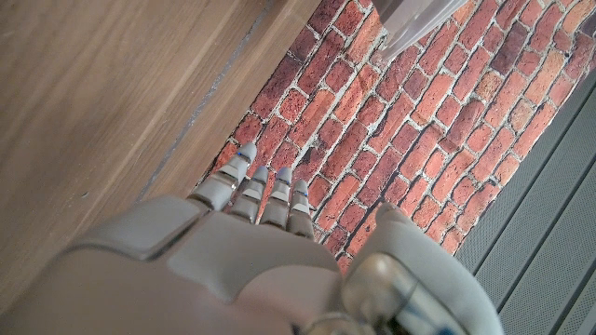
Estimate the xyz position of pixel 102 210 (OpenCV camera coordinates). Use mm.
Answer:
(-261, 44, 271)

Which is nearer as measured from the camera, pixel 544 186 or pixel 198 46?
pixel 198 46

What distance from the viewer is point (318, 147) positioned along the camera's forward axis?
0.647 m

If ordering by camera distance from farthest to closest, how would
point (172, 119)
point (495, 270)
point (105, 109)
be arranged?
point (495, 270), point (172, 119), point (105, 109)

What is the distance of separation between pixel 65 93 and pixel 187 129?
198 mm

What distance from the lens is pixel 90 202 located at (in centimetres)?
24.1

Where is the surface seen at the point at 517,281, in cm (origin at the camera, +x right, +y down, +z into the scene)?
(117.2, 53.6, 112.3)

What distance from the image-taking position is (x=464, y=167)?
0.690 metres

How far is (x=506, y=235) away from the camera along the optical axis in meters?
1.235

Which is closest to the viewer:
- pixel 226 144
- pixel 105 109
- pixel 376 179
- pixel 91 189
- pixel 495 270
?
pixel 105 109

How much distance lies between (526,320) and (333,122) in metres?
1.410

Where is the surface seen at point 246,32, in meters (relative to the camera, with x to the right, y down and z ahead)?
(-0.086, -0.206, 0.323)

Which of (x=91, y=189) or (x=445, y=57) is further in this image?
(x=445, y=57)

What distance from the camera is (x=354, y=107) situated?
0.646 m

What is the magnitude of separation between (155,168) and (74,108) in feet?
0.591

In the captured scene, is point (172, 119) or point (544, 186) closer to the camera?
point (172, 119)

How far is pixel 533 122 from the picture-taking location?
0.682 metres

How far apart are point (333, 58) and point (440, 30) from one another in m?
0.365

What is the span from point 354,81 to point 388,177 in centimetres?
30.0

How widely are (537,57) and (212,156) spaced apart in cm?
107.9

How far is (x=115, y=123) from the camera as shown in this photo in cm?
20.4

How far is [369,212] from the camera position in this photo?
672 millimetres

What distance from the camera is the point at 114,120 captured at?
0.199 metres
